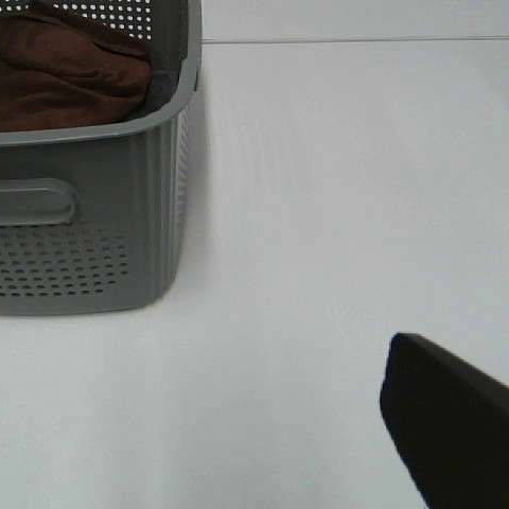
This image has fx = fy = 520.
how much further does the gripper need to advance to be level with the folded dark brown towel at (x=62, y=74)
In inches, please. 16
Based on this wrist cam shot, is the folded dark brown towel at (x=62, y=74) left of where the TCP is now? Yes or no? Yes.
